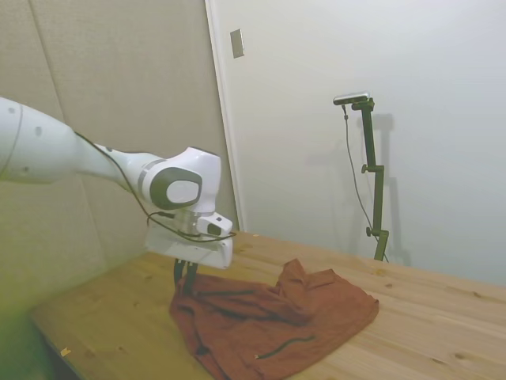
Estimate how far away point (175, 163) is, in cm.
60.7
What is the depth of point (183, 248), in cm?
70.3
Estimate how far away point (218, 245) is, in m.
0.69
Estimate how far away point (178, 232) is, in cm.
69.9
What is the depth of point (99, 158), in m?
0.59
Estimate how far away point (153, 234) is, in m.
0.71
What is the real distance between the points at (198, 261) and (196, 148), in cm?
25.4
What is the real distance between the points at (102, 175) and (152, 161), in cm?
9.9
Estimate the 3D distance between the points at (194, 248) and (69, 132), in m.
0.35
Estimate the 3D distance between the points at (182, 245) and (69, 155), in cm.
31.8
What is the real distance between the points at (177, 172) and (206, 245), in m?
0.19
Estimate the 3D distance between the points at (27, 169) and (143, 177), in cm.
19.8
